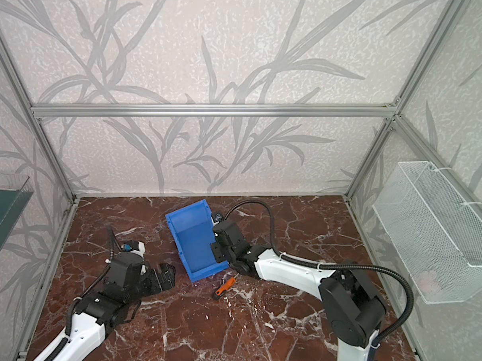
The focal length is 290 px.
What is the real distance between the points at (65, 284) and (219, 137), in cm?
74.2
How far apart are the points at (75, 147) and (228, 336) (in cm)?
85.3
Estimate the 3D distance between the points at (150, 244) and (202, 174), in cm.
36.1
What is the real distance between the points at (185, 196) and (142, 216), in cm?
20.2
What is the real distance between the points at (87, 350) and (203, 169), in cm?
82.3
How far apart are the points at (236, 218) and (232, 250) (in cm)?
45.0
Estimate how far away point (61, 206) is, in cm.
121.6
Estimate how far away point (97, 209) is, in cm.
119.4
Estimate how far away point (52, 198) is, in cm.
114.8
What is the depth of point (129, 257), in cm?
63.7
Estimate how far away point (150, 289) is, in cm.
72.6
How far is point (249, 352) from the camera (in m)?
0.839
